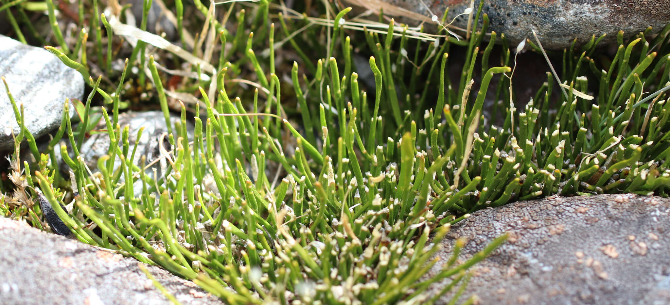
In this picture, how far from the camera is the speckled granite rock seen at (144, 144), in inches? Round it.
6 in

